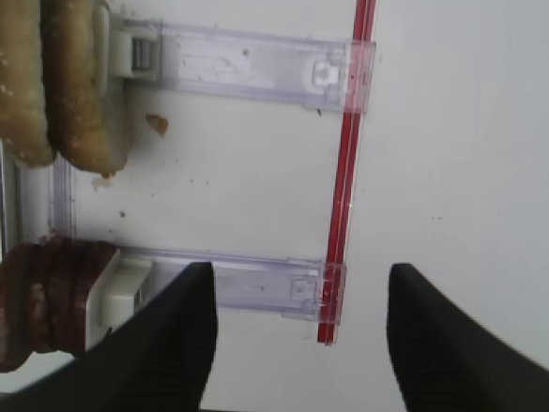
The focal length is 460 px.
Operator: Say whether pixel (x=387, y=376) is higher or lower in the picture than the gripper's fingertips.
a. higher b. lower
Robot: b
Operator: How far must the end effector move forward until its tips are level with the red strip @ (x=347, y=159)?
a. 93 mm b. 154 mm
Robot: b
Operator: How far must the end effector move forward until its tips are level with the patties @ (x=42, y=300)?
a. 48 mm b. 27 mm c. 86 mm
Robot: c
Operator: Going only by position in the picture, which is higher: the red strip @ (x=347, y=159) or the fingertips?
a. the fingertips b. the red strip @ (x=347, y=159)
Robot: b
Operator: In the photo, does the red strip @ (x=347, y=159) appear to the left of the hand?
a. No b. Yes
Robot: a
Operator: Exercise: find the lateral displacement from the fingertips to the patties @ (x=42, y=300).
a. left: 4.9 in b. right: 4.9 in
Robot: a
